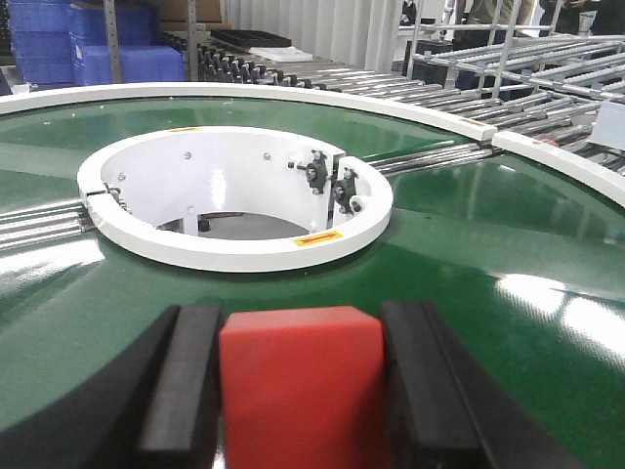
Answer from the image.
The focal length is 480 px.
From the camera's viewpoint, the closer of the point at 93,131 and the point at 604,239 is the point at 604,239.
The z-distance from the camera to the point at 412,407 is 8.3 centimetres.
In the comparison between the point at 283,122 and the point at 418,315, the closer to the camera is the point at 418,315.
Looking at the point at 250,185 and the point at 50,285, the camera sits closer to the point at 50,285.
